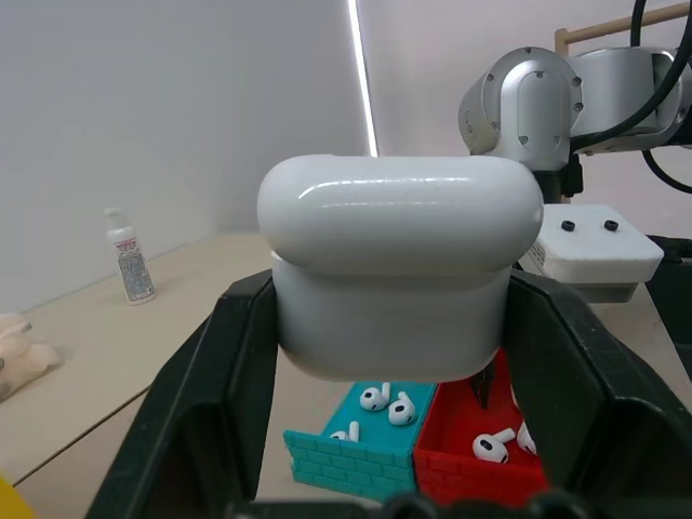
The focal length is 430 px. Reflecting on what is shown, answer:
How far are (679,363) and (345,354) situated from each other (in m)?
0.291

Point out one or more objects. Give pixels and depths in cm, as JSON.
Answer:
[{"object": "small glossy white rounded case", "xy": [401, 265], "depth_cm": 7.6}]

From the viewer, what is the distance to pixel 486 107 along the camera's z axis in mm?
260

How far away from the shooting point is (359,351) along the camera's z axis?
8.9 cm

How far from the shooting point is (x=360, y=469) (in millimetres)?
214

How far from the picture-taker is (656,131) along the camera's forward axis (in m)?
0.258

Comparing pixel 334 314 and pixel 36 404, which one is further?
pixel 36 404

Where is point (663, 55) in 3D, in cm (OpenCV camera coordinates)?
(19.3, -12.4, 25.0)

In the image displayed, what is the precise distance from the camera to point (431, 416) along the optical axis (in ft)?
0.739

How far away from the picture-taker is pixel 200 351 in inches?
2.61

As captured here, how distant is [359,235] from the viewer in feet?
0.239

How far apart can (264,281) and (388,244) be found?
2.9 cm

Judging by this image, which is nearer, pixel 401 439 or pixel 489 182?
pixel 489 182

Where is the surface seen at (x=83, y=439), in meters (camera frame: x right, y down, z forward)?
(-0.185, 0.127, 0.302)

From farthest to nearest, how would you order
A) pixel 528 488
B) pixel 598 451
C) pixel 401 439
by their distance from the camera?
pixel 401 439 → pixel 528 488 → pixel 598 451

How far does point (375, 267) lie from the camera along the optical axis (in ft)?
0.252

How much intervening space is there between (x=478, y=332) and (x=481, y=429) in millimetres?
184
